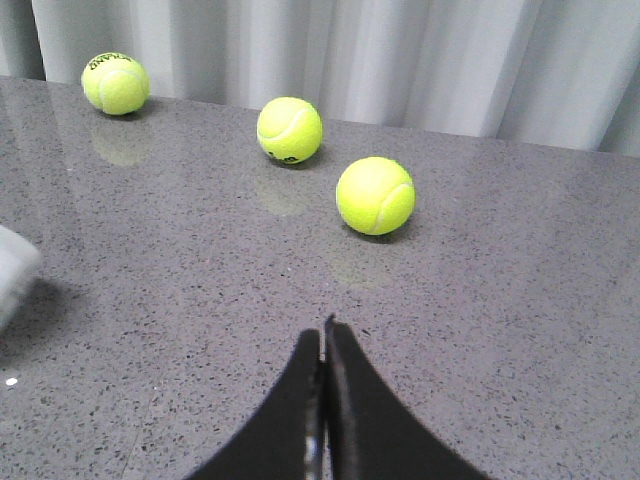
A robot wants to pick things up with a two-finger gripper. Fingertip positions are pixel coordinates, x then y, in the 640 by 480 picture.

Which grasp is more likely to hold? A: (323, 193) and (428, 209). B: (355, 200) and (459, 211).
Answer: A

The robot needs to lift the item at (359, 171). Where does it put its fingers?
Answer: [[329, 205], [420, 196]]

